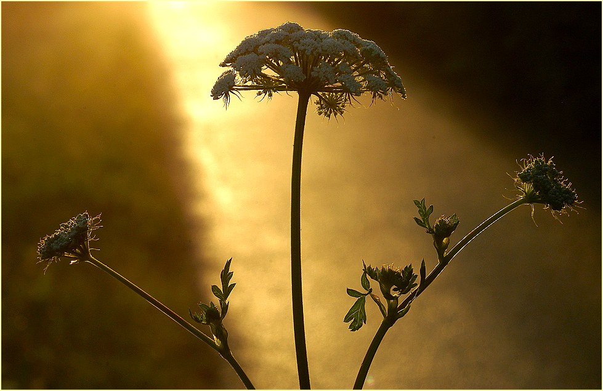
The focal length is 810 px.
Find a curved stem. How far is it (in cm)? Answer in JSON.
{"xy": [459, 248], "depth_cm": 30.6}
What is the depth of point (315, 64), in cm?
31.0
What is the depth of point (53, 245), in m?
0.318
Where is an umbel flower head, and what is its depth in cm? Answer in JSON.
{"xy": [309, 66], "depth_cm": 30.9}
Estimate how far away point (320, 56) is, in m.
0.308
